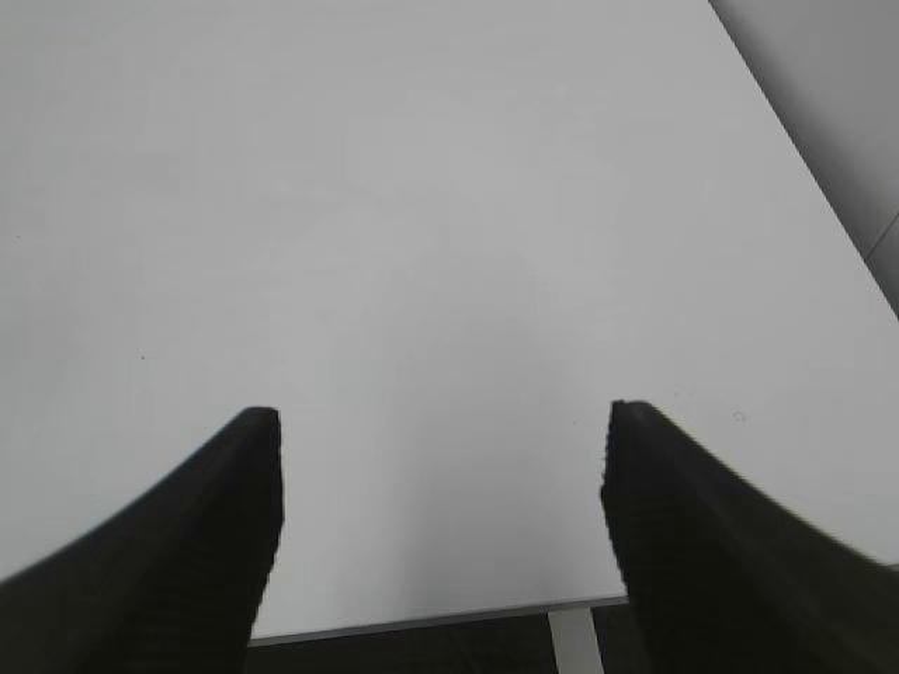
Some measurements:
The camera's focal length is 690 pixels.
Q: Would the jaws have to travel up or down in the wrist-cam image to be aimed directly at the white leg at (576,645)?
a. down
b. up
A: a.
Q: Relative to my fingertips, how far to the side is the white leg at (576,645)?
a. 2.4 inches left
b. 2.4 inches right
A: b.
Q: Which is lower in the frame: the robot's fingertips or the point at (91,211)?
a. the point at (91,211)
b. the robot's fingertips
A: b.
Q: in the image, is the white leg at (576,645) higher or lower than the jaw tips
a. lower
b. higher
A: a.
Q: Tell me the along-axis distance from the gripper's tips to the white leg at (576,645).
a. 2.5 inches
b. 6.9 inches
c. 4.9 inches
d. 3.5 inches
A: c.
